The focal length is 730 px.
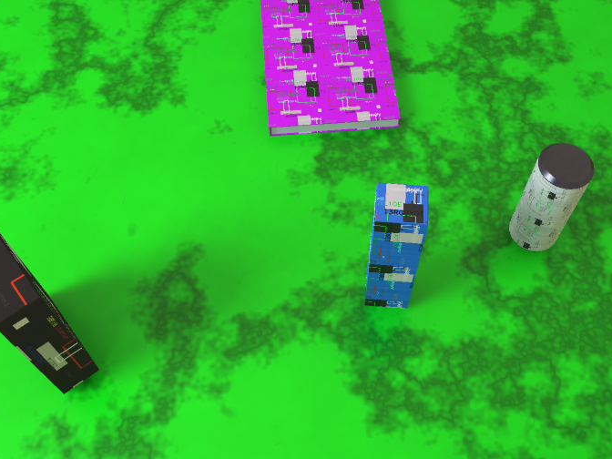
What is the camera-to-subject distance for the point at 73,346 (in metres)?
0.663

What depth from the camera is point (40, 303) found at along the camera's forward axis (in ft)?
1.917

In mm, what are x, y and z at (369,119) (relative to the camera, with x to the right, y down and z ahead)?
(74, -129, 854)

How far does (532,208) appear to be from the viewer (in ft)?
2.362

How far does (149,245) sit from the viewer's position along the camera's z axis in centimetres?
79.6

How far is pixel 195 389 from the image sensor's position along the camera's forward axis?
0.716 m

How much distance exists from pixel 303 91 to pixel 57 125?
0.293 metres

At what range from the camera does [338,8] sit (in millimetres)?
944

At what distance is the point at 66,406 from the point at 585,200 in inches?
23.21

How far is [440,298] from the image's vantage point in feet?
2.487

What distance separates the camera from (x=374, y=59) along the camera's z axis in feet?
2.951

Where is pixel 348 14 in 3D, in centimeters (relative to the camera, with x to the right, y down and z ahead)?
(5.5, -27.7, 93.8)

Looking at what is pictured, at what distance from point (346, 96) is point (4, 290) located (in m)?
0.454

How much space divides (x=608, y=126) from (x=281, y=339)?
47.2cm

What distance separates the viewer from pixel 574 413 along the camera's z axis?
69.5 cm

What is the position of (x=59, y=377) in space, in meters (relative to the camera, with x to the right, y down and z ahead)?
(-0.227, 0.137, 0.688)
